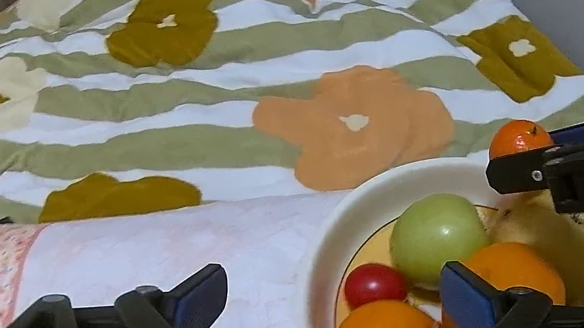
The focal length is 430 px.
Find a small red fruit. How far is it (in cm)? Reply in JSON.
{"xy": [375, 286], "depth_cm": 21.2}
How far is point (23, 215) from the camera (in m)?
0.495
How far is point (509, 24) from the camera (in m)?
0.763
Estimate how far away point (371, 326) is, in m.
0.174
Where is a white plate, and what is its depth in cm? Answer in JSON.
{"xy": [340, 229], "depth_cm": 24.0}
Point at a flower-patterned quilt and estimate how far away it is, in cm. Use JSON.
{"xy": [225, 74], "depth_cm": 68.5}
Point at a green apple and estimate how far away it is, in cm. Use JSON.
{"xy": [438, 237], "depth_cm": 21.2}
